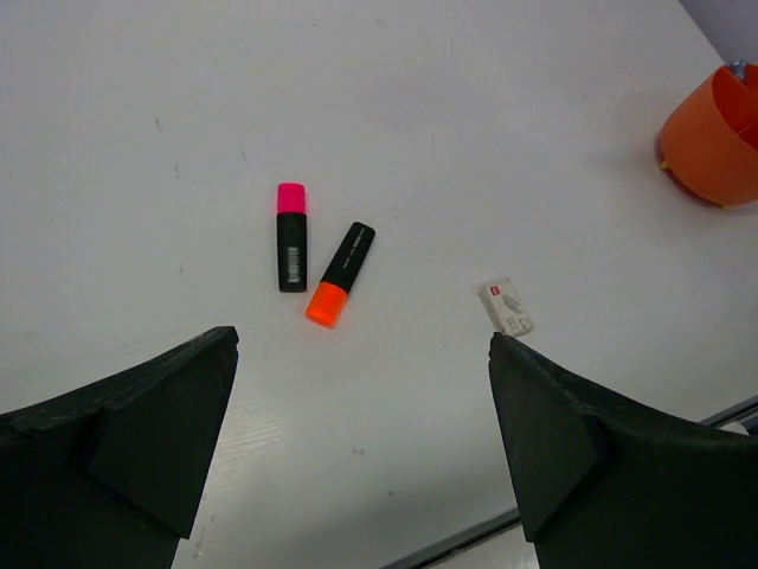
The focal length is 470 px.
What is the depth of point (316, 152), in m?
0.469
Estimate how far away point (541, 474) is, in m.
0.100
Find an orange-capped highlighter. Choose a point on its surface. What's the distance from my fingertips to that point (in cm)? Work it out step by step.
Where the fingertips would meet: at (360, 341), depth ≈ 14.9 cm
Orange-capped highlighter: at (327, 302), depth ≈ 39.4 cm
Ahead = object depth − fingertip depth = 39.4 − 14.9 = 24.5 cm
Right of the fingertips ≈ -3.7 cm
Down from the fingertips ≈ -0.5 cm
Total distance = √(ahead² + right² + down²) = √(24.5² + (-3.7)² + (-0.5)²) = 24.8 cm
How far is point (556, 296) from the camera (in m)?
0.465
